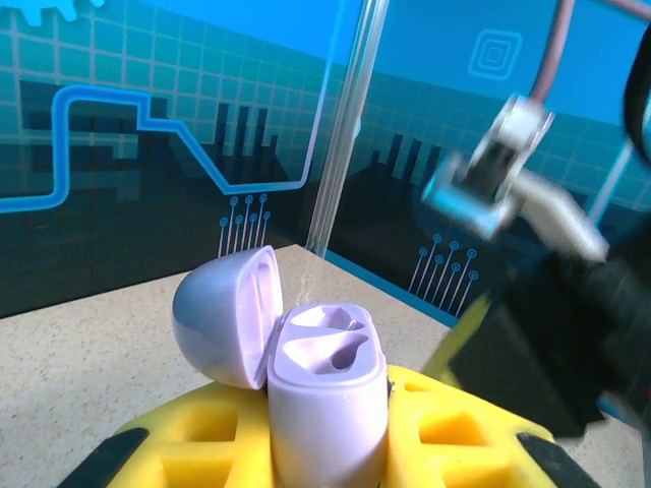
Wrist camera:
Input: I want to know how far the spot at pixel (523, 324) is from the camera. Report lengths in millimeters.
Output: 157
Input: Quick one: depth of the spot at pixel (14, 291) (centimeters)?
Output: 50.2
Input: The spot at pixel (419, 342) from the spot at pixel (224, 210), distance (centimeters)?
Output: 41.5
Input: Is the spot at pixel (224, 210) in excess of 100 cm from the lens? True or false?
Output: False.
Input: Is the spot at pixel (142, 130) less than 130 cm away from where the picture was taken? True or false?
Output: True.
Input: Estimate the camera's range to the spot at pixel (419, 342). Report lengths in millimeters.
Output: 669
